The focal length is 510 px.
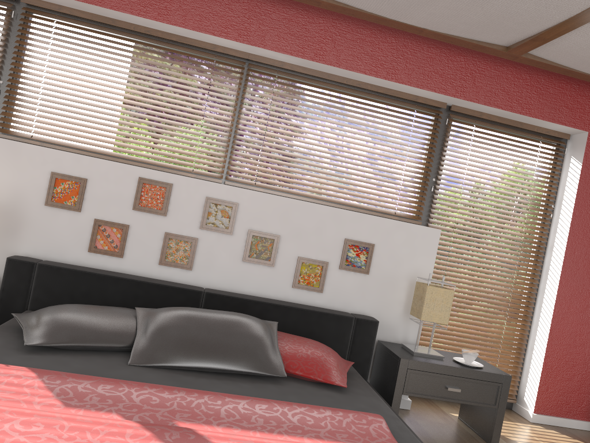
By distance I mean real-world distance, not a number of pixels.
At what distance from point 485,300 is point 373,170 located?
49.8 inches

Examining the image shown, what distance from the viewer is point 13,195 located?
9.63 ft

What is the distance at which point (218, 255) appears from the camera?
314cm

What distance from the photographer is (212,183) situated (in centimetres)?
312

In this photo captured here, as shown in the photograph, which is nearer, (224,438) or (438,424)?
(224,438)

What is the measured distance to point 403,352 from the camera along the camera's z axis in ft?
9.99

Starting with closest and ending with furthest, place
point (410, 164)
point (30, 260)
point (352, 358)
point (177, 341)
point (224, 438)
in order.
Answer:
point (224, 438), point (177, 341), point (30, 260), point (352, 358), point (410, 164)

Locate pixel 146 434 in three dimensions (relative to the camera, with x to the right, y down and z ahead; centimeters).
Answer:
(-43, 62, 149)

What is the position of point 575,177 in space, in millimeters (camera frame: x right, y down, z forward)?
(2023, -317, 3680)

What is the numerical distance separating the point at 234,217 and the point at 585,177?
2510mm

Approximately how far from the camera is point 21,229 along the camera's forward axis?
295 cm

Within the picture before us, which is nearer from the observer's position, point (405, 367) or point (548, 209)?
point (405, 367)

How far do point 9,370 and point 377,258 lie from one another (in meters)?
2.17

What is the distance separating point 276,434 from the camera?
5.67 feet

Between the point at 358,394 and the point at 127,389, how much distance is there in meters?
1.11

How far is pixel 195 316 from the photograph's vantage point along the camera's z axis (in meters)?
2.45

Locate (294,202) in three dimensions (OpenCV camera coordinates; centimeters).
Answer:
(0, -12, 320)

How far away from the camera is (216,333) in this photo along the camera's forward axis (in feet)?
7.85

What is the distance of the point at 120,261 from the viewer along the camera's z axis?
304 centimetres

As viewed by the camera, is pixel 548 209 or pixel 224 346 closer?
pixel 224 346

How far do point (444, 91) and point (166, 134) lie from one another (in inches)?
74.4

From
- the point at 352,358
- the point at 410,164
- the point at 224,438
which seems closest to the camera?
the point at 224,438

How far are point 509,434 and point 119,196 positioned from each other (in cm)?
285
